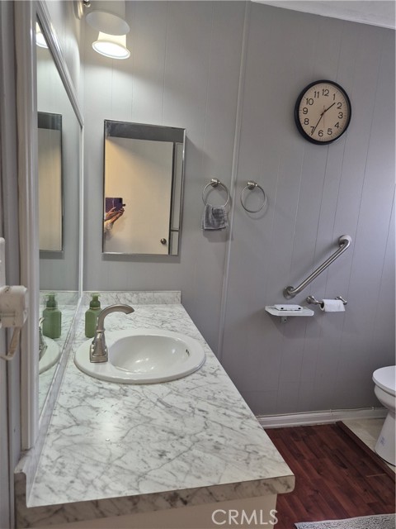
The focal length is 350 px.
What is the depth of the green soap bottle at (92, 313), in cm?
141.3
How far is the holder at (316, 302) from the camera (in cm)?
213.4
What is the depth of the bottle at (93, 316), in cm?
141.3
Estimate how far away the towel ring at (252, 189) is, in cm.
193.9
